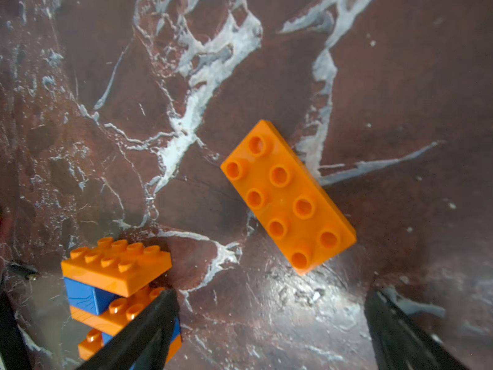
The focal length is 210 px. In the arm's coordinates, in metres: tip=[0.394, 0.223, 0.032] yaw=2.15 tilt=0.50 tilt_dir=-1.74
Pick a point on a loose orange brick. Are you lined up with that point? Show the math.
Loose orange brick: pixel (287, 197)
Spot straight below the gripper: (284, 277)
Gap right in the image ≈ 0.005 m
Gap up in the image ≈ 0.044 m
Image right, in the arm's axes = (cos(yaw), sin(yaw)) = (cos(2.15), sin(2.15)) = (-0.547, 0.837)
Image up, in the arm's axes = (-sin(yaw), cos(yaw)) = (-0.837, -0.547)
Move = gap right × image right + gap up × image up = 0.005 × (-0.547, 0.837) + 0.044 × (-0.837, -0.547) = (-0.040, -0.020) m
Target = tip + move = (0.394, 0.223) + (-0.040, -0.020) = (0.354, 0.203) m
Length of the move = √((-0.040)² + (-0.020)²) = 0.045 m
Lined up (within 0.02 m)? 0.045 ≥ 0.02, so no
